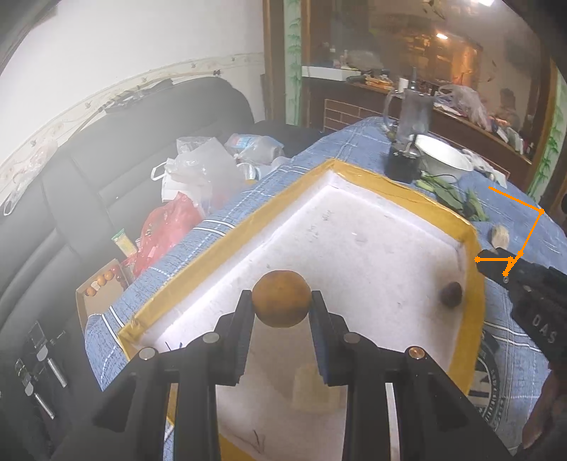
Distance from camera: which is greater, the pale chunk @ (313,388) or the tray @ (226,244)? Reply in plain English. My answer is the tray.
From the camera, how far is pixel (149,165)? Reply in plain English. Pixel (149,165) sits about 65.2 centimetres away.
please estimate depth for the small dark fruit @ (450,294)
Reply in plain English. About 15.8 centimetres from the camera.
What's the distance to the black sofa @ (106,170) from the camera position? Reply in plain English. The depth is 53.2 centimetres.
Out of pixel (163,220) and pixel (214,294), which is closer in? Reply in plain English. I'd say pixel (214,294).
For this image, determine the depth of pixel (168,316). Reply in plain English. Its depth is about 14.5 centimetres.
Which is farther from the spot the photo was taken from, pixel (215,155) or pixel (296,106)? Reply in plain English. Pixel (296,106), it's more distant.
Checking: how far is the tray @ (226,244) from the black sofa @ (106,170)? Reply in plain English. It comes to 69.3 centimetres.
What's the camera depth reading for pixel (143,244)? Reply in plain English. Around 41.2 centimetres.
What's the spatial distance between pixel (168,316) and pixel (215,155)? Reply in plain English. Around 48.9 centimetres, point to point.
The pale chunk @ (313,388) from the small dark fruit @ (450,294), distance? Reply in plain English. About 15.1 centimetres apart.
